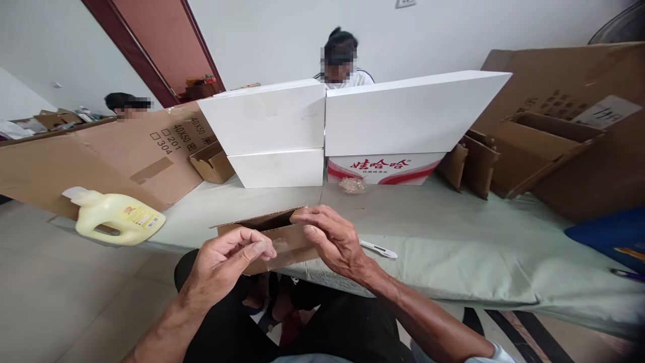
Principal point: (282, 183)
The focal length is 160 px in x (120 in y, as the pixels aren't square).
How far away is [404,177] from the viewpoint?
0.58 metres

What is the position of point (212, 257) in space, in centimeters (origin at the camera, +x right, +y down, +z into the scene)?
(-8.3, 11.7, 18.8)

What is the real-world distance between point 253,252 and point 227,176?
690 millimetres

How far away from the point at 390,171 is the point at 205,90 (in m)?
6.31

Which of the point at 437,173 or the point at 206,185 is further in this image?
the point at 206,185

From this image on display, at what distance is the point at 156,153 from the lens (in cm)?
59.0

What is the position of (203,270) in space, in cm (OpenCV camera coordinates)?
(-8.9, 13.0, 17.8)

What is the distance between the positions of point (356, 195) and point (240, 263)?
0.53 m

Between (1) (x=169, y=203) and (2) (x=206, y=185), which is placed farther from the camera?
(2) (x=206, y=185)

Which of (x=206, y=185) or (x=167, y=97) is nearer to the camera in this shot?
(x=206, y=185)

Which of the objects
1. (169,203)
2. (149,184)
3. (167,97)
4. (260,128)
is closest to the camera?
(260,128)

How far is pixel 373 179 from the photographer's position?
61.3 cm

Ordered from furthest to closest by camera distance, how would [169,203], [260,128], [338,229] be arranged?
[169,203]
[260,128]
[338,229]

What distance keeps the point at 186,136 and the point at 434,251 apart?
98.1 cm

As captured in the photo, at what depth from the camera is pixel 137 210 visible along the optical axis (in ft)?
1.71

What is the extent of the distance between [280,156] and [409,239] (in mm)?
504

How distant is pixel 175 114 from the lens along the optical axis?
59.9 centimetres

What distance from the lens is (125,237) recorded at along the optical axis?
524 mm

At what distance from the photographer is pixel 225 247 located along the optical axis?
0.670 ft

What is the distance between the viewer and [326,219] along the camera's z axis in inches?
8.88

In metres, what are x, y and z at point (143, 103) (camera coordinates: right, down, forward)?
(-0.991, -0.746, 1.135)

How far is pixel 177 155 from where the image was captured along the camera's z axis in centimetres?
66.9

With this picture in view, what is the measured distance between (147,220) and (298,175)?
1.919ft
